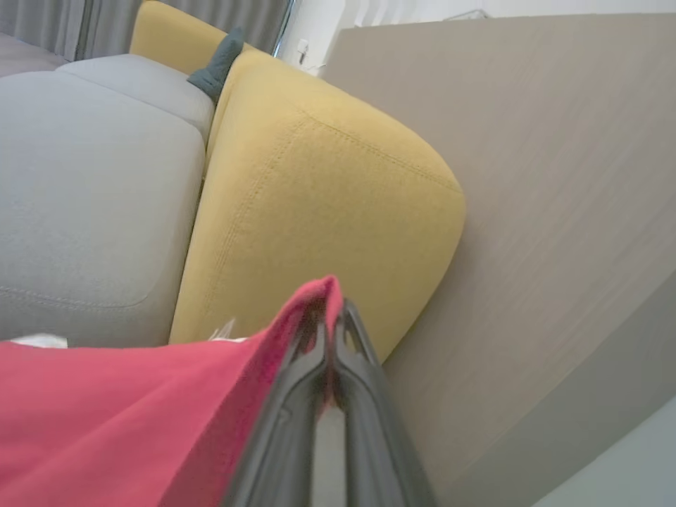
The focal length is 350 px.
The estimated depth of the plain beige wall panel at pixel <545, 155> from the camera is 43.2 cm.
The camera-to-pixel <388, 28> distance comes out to 101.5 cm.
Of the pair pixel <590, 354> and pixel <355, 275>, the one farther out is pixel <355, 275>.
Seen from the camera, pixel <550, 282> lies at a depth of 37.9 cm.
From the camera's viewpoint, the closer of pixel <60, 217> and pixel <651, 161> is pixel <651, 161>.
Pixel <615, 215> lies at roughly 34.2 cm from the camera.
